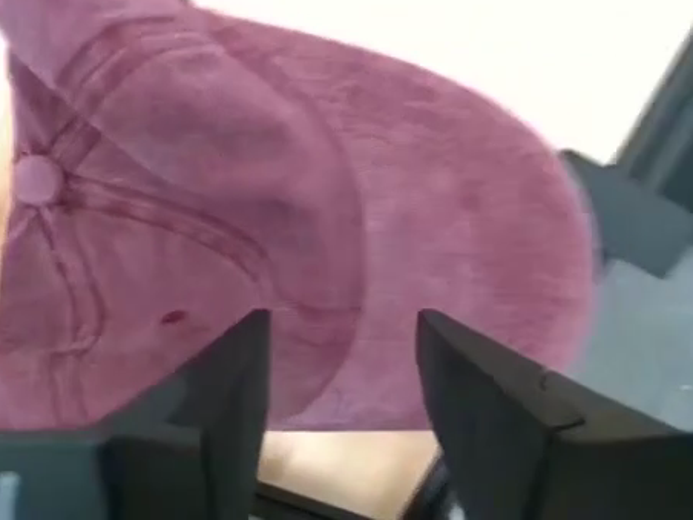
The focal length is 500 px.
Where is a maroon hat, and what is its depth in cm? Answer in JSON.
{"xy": [266, 230], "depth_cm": 15.9}
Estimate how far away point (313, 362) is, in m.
0.161
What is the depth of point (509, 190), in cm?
15.8
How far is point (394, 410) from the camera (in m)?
0.174
